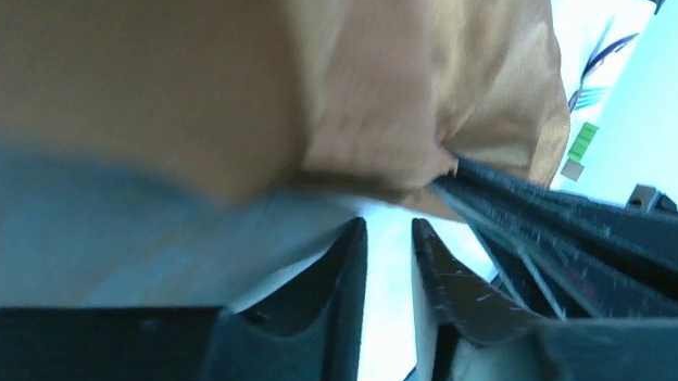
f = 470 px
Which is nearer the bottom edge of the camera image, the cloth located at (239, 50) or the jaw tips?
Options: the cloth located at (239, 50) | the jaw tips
the jaw tips
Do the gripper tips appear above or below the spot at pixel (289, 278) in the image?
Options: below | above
above
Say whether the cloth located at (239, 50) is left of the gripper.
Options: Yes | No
Yes
